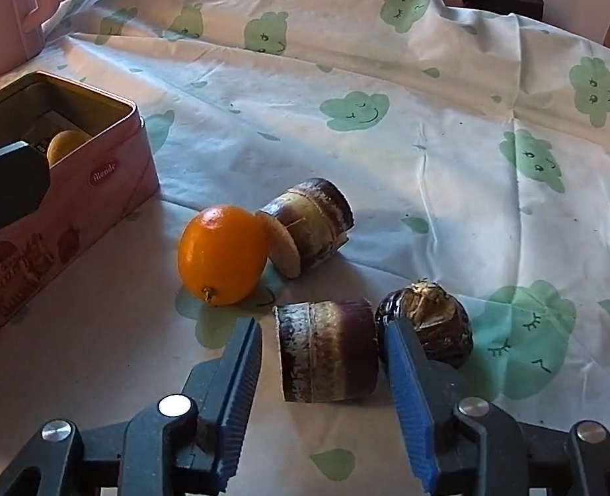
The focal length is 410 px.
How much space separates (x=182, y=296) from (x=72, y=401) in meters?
0.06

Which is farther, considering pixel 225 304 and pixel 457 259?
pixel 457 259

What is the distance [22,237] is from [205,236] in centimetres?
8.5

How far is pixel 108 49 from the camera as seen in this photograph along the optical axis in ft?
1.11

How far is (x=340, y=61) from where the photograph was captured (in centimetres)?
30.3

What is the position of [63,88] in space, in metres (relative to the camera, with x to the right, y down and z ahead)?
(-0.162, -0.102, 0.219)

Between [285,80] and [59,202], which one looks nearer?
[59,202]

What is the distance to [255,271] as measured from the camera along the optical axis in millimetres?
148

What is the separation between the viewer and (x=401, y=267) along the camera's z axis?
0.560 feet

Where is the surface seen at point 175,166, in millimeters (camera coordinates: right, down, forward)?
(-74, -45, 219)

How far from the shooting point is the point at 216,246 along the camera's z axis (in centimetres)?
14.2

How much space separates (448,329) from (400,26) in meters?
0.27

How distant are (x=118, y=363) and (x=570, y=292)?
0.19m

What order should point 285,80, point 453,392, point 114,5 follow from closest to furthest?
point 453,392 → point 285,80 → point 114,5

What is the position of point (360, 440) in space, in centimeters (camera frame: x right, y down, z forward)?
(1.8, 6.3, 12.2)

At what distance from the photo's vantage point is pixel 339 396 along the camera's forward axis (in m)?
0.12

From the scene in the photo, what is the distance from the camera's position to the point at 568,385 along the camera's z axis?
0.416 feet

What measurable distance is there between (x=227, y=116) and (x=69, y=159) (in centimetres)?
11.7

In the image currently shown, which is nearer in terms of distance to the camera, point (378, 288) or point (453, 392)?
point (453, 392)

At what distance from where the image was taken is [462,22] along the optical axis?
27.7 cm

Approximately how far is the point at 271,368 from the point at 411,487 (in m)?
0.06

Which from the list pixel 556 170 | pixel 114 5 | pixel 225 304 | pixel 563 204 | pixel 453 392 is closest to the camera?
pixel 453 392

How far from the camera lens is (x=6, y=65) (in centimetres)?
35.2
